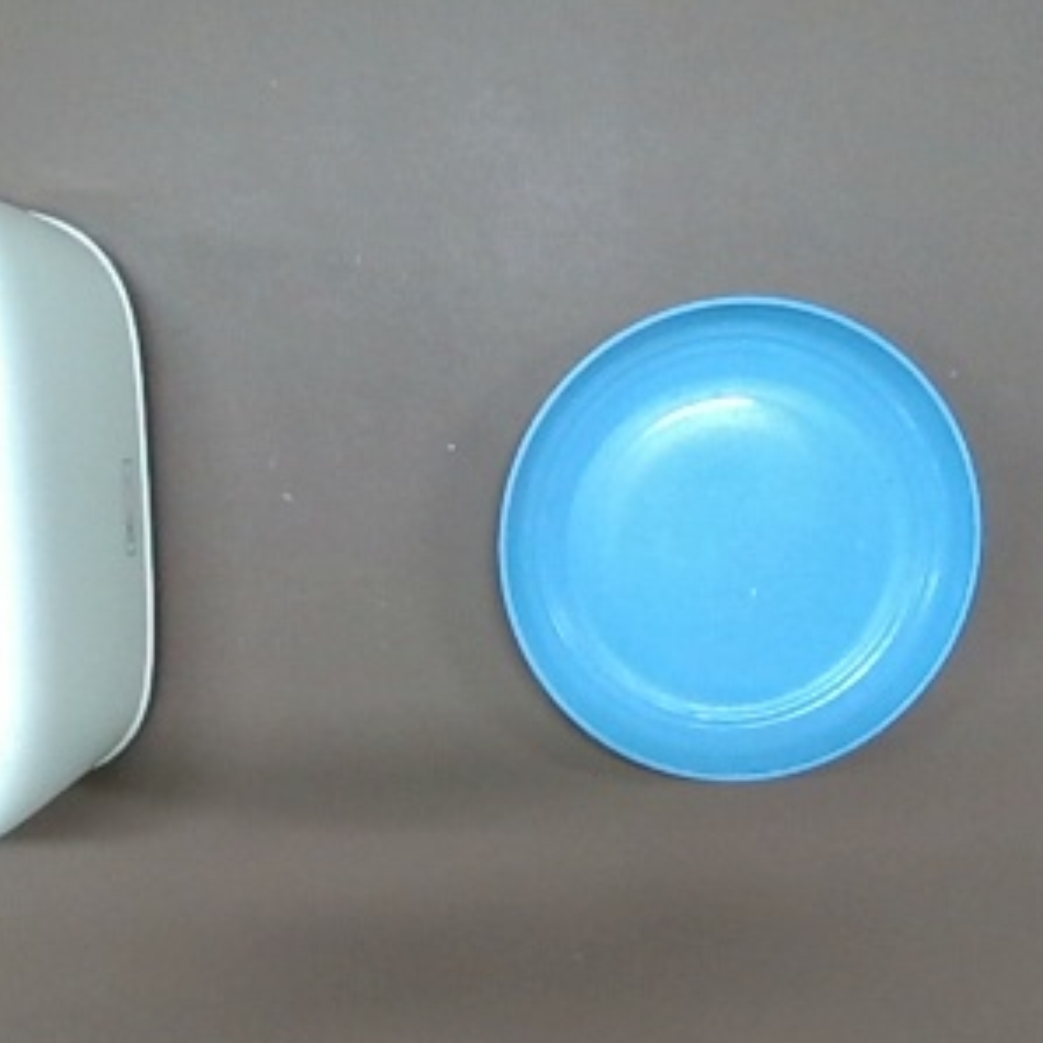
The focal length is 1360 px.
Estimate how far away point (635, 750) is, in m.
0.581
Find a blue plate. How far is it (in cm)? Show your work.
Location: (743, 502)
Opposite edges: (740, 299), (740, 778)
Size in pixels = 778 − 299 = 479 px
Real size ≈ 19.9 cm
Distance from the camera = focal length × real size ÷ size in pixels = 1360 × 19.9 ÷ 479 = 56.5 cm
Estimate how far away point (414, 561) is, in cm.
58.4
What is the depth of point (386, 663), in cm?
59.4
